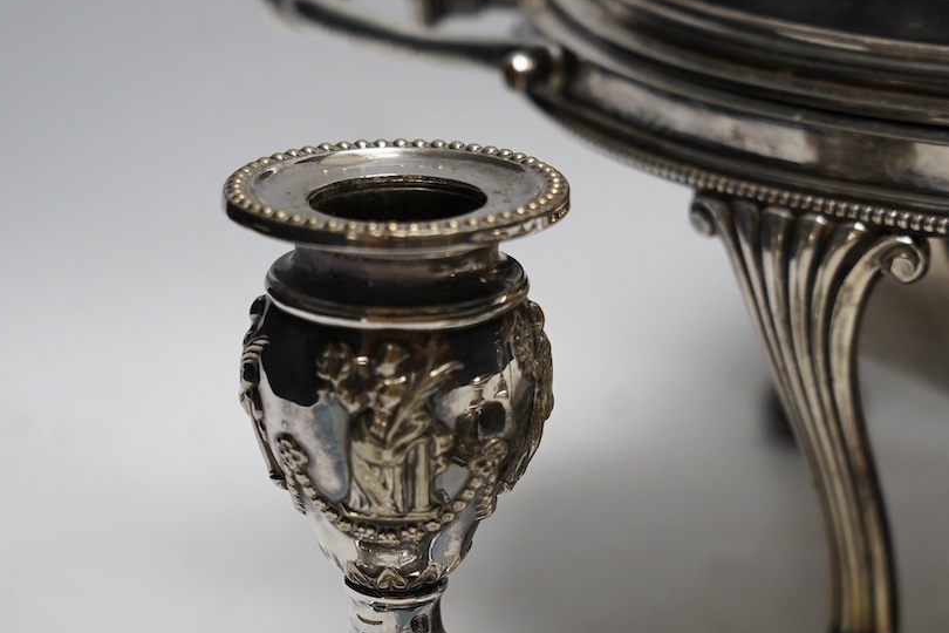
physical length of the beaded rim at column 395, row 232 (centimetres): 4.8
Distance (the urn-shaped candle socket at column 395, row 380, the beaded rim at column 395, row 232) (centimetres): 2.3
depth at the beaded rim at column 395, row 232 (centimetres): 42.4
closest between the fluted leg at column 838, row 455 and the urn-shaped candle socket: urn-shaped candle socket
